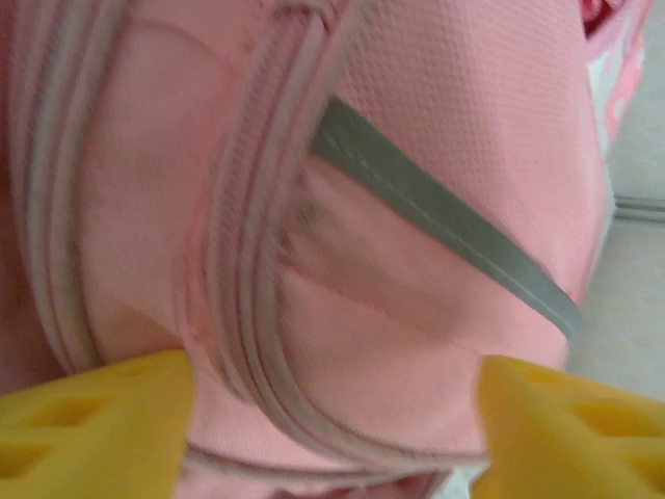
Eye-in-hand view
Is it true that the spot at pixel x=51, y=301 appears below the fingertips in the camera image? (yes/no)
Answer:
No.
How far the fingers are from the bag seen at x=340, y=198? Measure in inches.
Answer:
Roughly 1.7 in.
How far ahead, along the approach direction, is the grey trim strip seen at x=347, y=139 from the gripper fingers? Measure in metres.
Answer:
Roughly 0.006 m.
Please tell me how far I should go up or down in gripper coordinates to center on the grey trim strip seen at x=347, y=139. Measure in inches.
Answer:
2.1 in up.
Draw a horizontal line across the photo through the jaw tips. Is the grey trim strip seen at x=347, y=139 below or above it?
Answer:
Above.
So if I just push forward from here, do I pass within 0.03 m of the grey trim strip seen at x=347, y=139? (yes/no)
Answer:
No.
